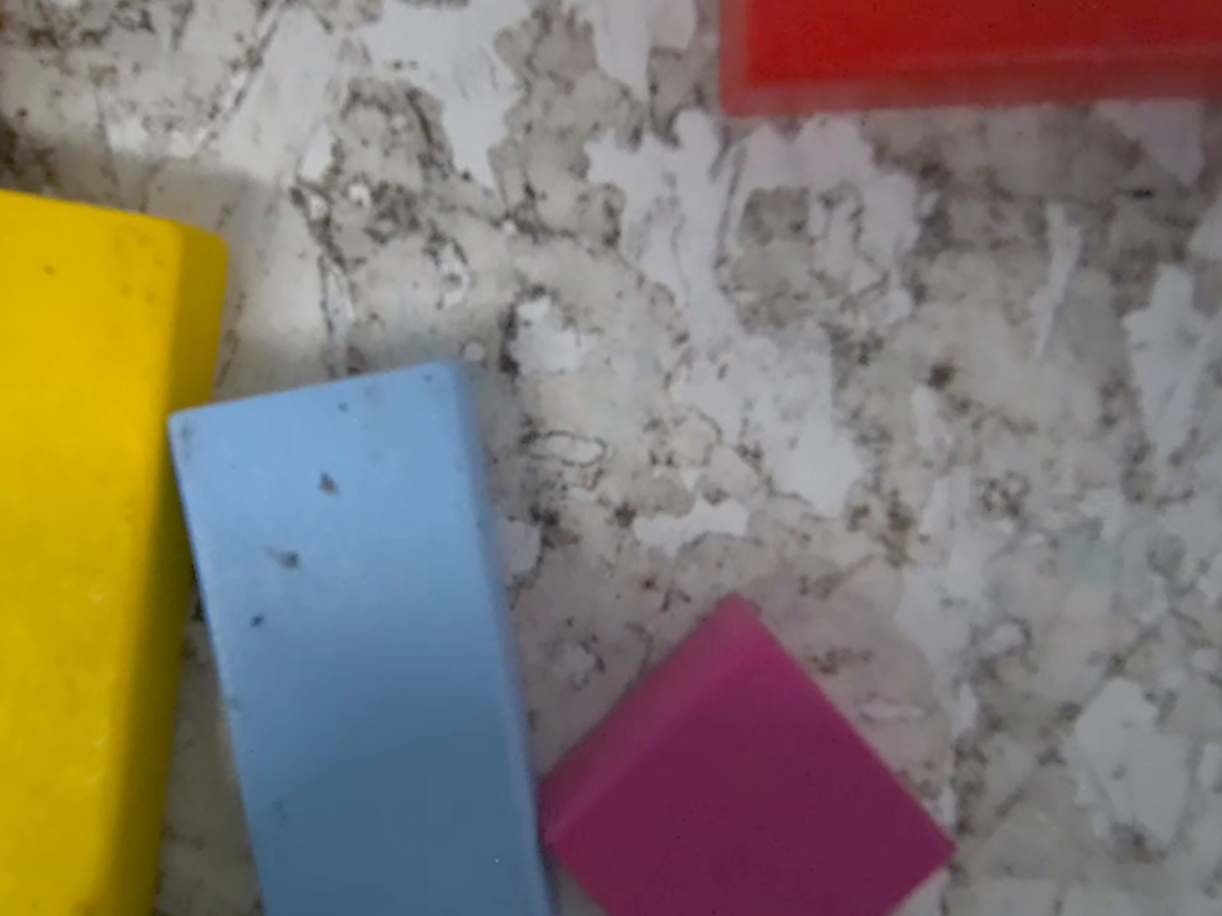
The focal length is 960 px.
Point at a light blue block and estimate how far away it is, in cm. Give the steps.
Pixel: (334, 484)
Endpoints: (229, 726), (517, 672)
Size in the image = sqrt((517 - 229)**2 + (726 - 672)**2) = 293 px
True size ~ 3.0 cm
Depth = focal length * true size / size in the image = 960 * 3.0 / 293 = 9.8 cm
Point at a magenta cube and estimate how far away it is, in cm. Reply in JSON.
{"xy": [734, 823], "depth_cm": 9.5}
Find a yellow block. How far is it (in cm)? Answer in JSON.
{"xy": [47, 317], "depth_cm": 9.3}
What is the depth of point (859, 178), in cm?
10.4
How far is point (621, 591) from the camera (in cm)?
10.9
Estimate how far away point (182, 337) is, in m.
0.10
